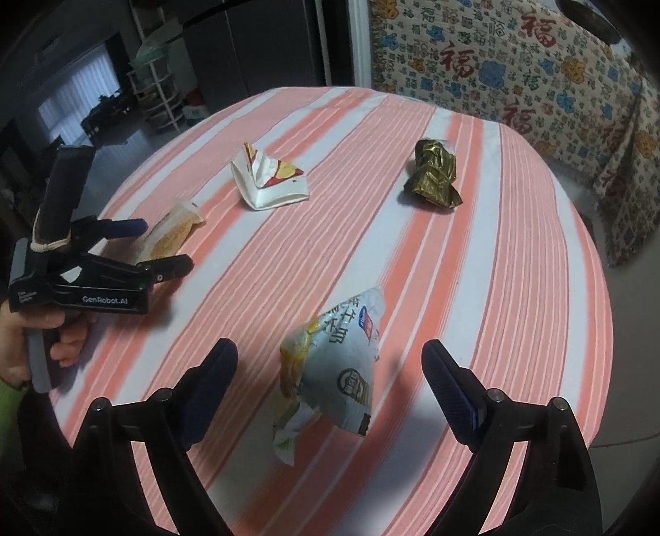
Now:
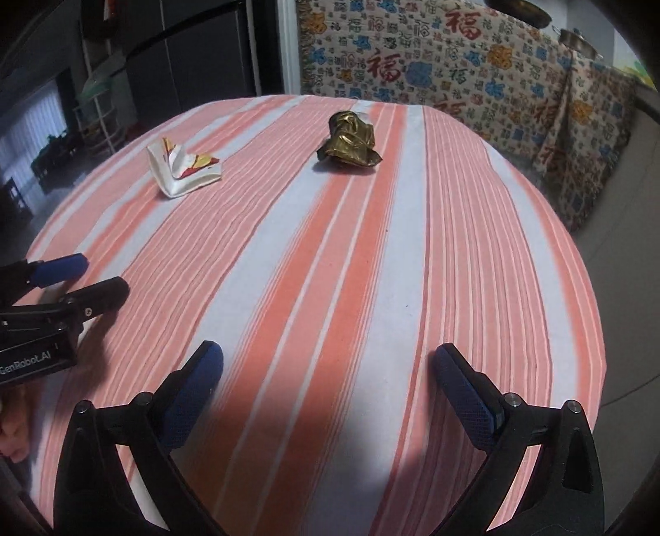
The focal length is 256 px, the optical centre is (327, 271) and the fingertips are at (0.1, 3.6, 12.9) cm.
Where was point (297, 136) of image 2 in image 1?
[381, 151]
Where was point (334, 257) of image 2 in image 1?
[413, 305]
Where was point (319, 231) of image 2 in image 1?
[402, 274]
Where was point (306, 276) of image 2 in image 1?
[388, 321]
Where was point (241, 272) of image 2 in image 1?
[332, 308]
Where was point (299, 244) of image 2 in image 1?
[385, 286]
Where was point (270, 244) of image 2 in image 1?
[360, 284]
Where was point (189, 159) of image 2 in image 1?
[271, 165]
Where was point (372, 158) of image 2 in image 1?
[453, 198]
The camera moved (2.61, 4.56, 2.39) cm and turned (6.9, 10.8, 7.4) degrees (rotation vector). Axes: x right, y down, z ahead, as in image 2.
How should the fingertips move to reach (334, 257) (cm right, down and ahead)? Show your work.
Match in image 1: (413, 305)
Lens distortion: small
Without the rotation = (413, 305) rotated by (-6.9, -10.8, -7.4) degrees = (369, 327)
Disparity in y = 327 - 257 = 70 px
Pixels from centre = 327 - 271 = 56 px
Depth = (focal length * move down - pixels from centre * move ahead) / disparity = (256 * 4.56 - 56 * 2.39) / 70 = (1167.36 - 133.84) / 70 = 1033.52 / 70 = 14.8 cm
Right of the camera = (x - centre x) * depth / focal length = (334 - 327) * 14.8 / 256 = 0.4 cm
Down from the camera = (y - centre y) * depth / focal length = (257 - 271) * 14.8 / 256 = -0.8 cm
From the fingertips = (right, down, depth) - fingertips = (0.4, -0.8, 14.8) - (0.1, 3.6, 12.9) = (0.3, -4.4, 1.9) cm
Would closing now pinch that exact spot? no
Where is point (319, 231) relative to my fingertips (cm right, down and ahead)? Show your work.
Match in image 1: (402, 274)
Lens distortion: small
Without the rotation = (402, 274) rotated by (-6.9, -10.8, -7.4) degrees = (354, 298)
Disparity in y = 298 - 231 = 67 px
Pixels from centre = 298 - 271 = 27 px
Depth = (focal length * move down - pixels from centre * move ahead) / disparity = (256 * 4.56 - 27 * 2.39) / 67 = (1167.36 - 64.53) / 67 = 1102.83 / 67 = 16.5 cm
Right of the camera = (x - centre x) * depth / focal length = (319 - 327) * 16.5 / 256 = -0.5 cm
Down from the camera = (y - centre y) * depth / focal length = (231 - 271) * 16.5 / 256 = -2.6 cm
From the fingertips = (right, down, depth) - fingertips = (-0.5, -2.6, 16.5) - (0.1, 3.6, 12.9) = (-0.6, -6.2, 3.6) cm
Would closing now pinch that exact spot? no
